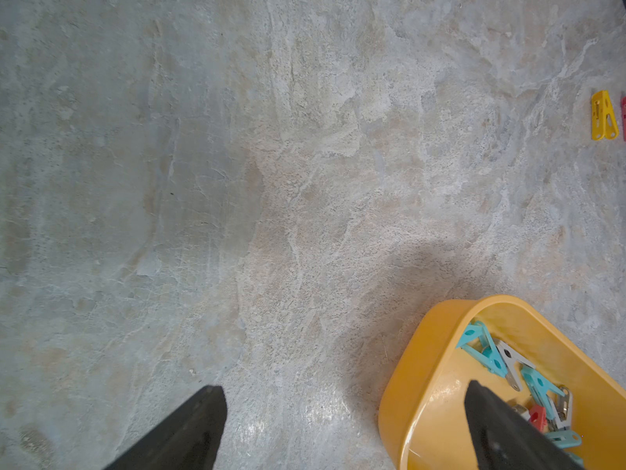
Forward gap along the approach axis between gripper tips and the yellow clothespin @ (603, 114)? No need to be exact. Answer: Something like 0.29m.
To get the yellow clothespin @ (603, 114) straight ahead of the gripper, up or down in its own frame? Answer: Move the gripper up.
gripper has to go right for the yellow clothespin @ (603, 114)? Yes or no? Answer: Yes
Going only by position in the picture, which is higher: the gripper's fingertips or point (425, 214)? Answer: In the picture, point (425, 214) appears higher than the gripper's fingertips.
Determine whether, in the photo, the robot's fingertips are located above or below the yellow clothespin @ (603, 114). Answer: In the photo, the robot's fingertips are below the yellow clothespin @ (603, 114).
